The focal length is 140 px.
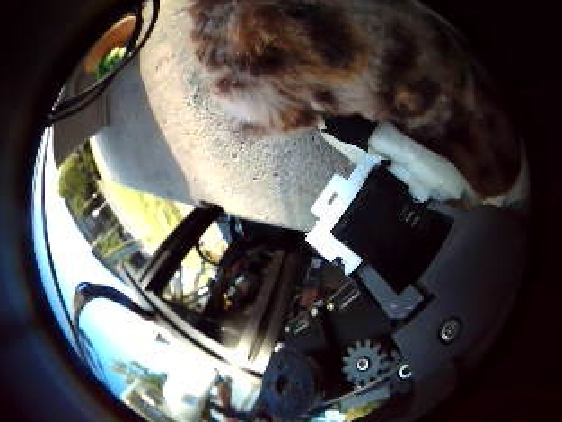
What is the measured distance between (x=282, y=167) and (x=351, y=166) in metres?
0.047

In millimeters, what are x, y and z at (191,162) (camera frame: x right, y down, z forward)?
(-92, -49, 119)

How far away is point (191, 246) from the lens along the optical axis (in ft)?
0.906

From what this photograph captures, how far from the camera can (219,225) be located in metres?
0.583

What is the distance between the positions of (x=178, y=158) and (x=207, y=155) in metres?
0.048

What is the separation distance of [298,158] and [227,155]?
0.058 metres

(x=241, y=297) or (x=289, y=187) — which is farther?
(x=241, y=297)

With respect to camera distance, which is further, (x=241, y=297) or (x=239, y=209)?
(x=241, y=297)

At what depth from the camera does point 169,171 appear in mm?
141

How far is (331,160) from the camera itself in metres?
0.082

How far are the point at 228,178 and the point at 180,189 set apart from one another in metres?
0.099

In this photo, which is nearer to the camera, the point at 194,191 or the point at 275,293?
the point at 194,191

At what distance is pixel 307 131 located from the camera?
73 millimetres

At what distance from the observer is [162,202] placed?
4.523 feet

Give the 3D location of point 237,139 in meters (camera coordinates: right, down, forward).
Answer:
(-0.031, -0.052, 0.089)

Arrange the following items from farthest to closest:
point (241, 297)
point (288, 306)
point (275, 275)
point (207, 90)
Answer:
point (241, 297) > point (275, 275) > point (288, 306) > point (207, 90)

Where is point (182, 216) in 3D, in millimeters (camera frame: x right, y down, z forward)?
(-1211, 74, 1451)

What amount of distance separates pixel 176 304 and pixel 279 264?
0.268m

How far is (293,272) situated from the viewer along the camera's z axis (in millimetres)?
215

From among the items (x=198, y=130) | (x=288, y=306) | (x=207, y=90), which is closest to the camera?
(x=207, y=90)

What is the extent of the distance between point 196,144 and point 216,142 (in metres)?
0.024

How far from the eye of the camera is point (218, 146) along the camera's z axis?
0.320 feet

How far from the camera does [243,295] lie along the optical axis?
38.0cm
